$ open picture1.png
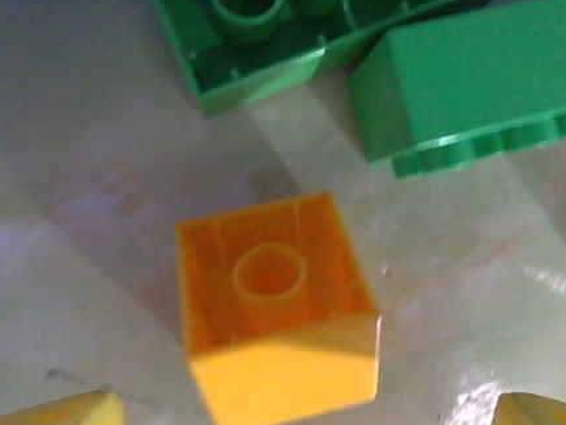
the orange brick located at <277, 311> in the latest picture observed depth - 8.8 centimeters
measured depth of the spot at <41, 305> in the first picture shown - 10.7 centimeters
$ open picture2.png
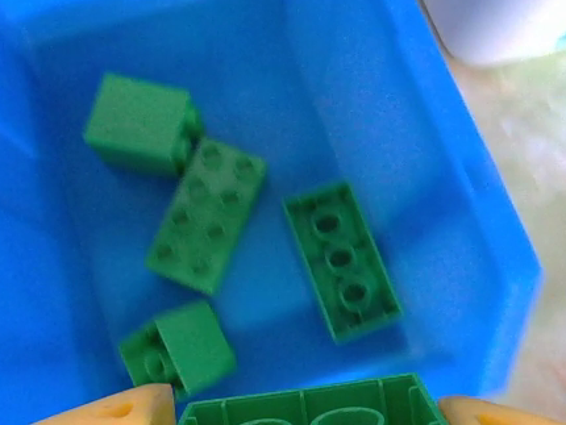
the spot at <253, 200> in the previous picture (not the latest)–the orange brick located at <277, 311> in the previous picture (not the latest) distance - 3.1 centimeters
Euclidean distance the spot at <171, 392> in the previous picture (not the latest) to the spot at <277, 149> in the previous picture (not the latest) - 5.6 centimeters
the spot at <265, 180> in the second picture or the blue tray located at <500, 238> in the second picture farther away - the spot at <265, 180> in the second picture
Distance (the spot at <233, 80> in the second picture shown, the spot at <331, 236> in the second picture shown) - 9.8 centimeters
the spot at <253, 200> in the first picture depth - 11.1 centimeters
